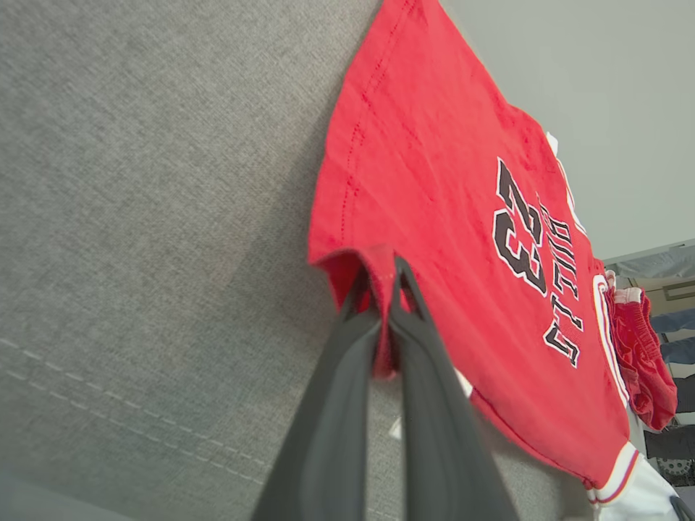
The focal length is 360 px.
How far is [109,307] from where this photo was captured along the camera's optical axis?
109 mm

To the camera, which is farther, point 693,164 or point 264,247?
point 693,164

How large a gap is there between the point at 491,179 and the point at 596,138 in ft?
1.97

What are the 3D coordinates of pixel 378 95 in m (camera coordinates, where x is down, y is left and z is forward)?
(-0.085, -0.016, 0.179)

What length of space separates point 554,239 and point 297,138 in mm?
270

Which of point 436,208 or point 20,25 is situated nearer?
point 20,25

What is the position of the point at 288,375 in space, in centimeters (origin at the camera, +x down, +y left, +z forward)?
(4.4, 2.2, 13.9)

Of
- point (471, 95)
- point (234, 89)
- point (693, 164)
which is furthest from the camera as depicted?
point (693, 164)

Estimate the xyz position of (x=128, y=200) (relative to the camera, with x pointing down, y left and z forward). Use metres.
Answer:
(-0.018, 0.066, 0.110)

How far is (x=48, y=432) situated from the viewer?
0.10 m

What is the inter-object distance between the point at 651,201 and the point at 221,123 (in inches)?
35.06

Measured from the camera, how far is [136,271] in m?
0.11

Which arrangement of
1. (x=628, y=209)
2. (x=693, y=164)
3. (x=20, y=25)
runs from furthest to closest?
1. (x=628, y=209)
2. (x=693, y=164)
3. (x=20, y=25)

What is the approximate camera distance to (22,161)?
96 mm

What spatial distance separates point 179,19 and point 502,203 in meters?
0.22

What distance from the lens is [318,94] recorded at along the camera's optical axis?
154 mm

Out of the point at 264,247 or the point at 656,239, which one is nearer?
the point at 264,247

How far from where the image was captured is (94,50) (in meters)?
0.11

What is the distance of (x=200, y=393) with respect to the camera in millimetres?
124

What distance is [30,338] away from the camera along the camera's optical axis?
10.0 centimetres

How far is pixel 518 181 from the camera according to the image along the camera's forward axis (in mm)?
289

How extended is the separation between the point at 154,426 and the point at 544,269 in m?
0.28

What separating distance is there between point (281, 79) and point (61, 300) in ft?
0.35
